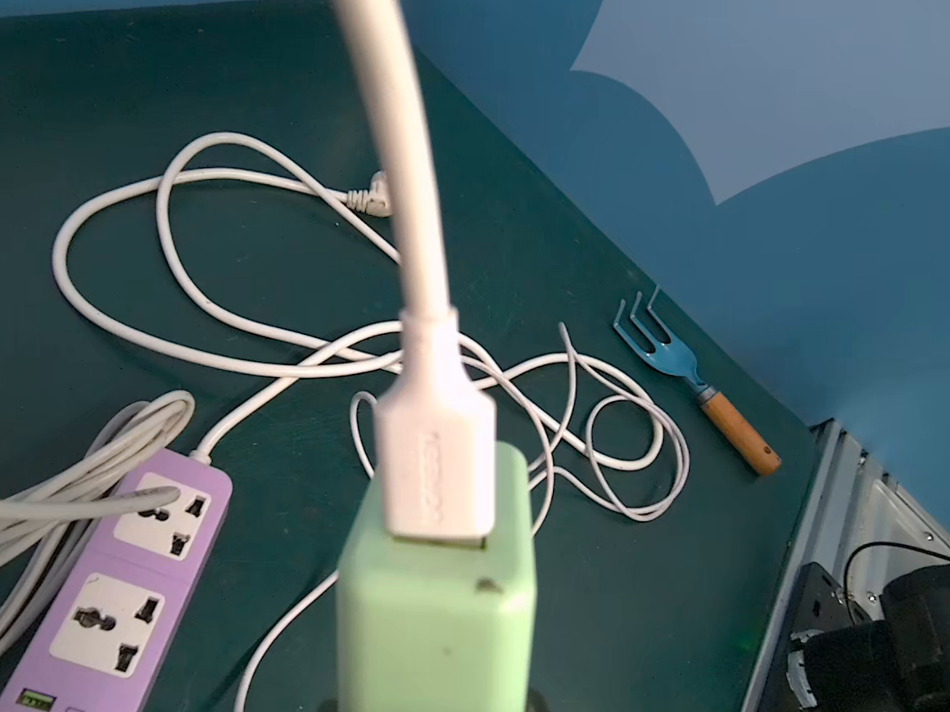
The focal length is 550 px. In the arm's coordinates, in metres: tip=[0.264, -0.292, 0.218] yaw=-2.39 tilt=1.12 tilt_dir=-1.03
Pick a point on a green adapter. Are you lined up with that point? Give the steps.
Green adapter: at (436, 605)
Spot straight below the gripper: (422, 706)
Offset right in the image ≈ -0.013 m (measured in the arm's xy plane; from this camera angle, the point appears right of the landing spot)
Offset up in the image ≈ 0.007 m
Image right, in the arm's axes = (cos(yaw), sin(yaw)) = (cos(-2.39), sin(-2.39)) = (-0.731, -0.683)
Image up, in the arm's axes = (-sin(yaw), cos(yaw)) = (0.683, -0.731)
Move = offset right * image right + offset up * image up = -0.013 * (-0.731, -0.683) + 0.007 * (0.683, -0.731) = (0.014, 0.004) m
Target = tip + move = (0.264, -0.292) + (0.014, 0.004) = (0.278, -0.288) m
Distance to move = sqrt(0.014^2 + 0.004^2) = 0.015 m
Lined up (within 0.02 m)? 0.015 < 0.02, so yes
